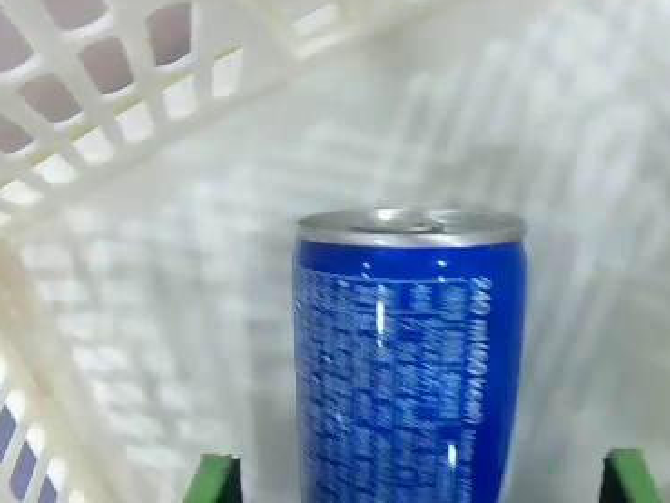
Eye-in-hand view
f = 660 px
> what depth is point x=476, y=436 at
About 12.5 cm.
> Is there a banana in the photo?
No, there is no banana in view.
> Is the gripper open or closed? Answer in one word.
Open
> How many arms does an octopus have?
An octopus has eight arms.
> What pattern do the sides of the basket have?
The sides of the basket have a grid of rounded openings.
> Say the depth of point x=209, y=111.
About 16.1 cm.
